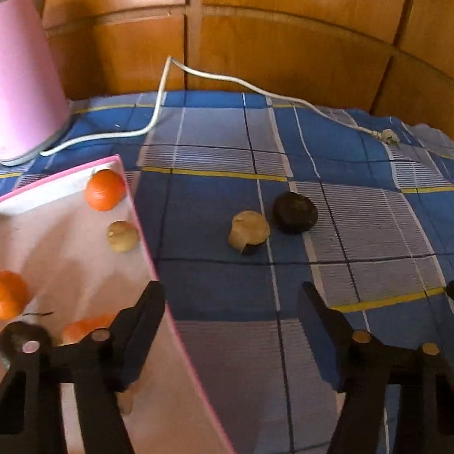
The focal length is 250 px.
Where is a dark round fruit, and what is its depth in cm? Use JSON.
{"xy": [294, 212], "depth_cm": 22.5}
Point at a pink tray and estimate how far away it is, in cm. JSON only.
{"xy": [41, 231], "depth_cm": 19.7}
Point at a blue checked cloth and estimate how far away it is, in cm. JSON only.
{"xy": [411, 218], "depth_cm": 26.5}
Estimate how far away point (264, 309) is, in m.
0.184
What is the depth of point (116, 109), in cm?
34.3
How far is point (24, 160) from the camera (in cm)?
25.7
